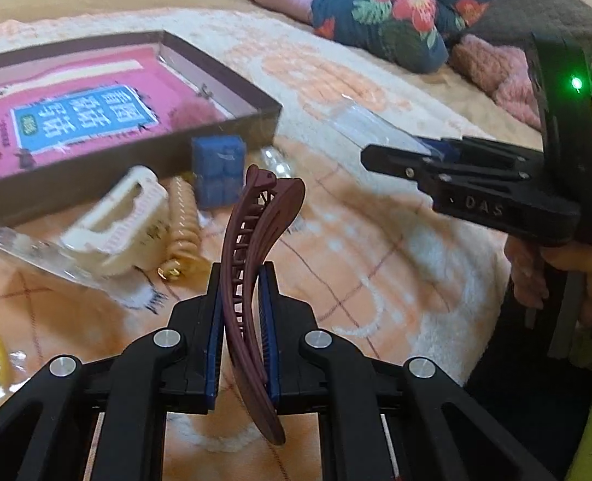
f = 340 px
<question>how far the spot at (404, 224) from the spot at (69, 116)
[1] 0.059 meters
[2] 0.100 meters
[3] 0.171 meters
[4] 0.291 meters</question>
<answer>4</answer>
<question>Which is at less depth: the spot at (69, 116) or the spot at (110, 19)?
[1] the spot at (110, 19)
[2] the spot at (69, 116)</question>
<answer>2</answer>
<question>Can you measure the spot at (112, 97) to the spot at (20, 256)?
[1] 0.221 meters
[2] 0.052 meters
[3] 0.084 meters
[4] 0.136 meters</question>
<answer>1</answer>
<question>Which is closest to the camera between the spot at (112, 97) and the spot at (12, 138)?
[1] the spot at (112, 97)
[2] the spot at (12, 138)</question>
<answer>2</answer>
<question>Where along the depth axis is the spot at (460, 381), counting from the camera?
[1] 0.352 meters
[2] 0.176 meters
[3] 1.418 meters
[4] 0.707 meters</question>
<answer>2</answer>
<question>How do the spot at (20, 256) and the spot at (404, 224) compare, which is closer to the camera?
[1] the spot at (404, 224)
[2] the spot at (20, 256)</question>
<answer>2</answer>
<question>In three-dimensional space, how far apart are the spot at (460, 381) and the spot at (12, 138)?
[1] 1.098 meters
[2] 0.361 meters
[3] 0.630 meters</question>
<answer>2</answer>
